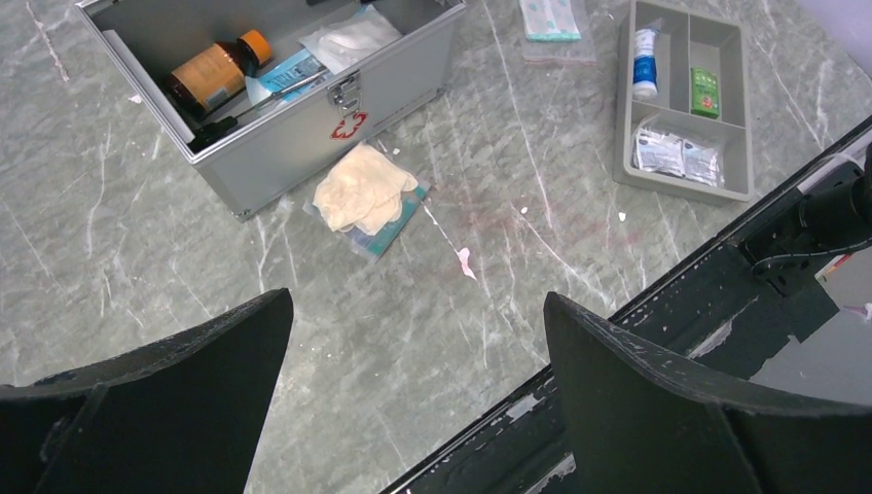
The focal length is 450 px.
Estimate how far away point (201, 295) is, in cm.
38.7
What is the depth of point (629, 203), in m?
0.470
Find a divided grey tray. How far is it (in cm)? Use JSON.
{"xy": [700, 41], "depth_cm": 54.7}
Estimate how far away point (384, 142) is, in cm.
45.2
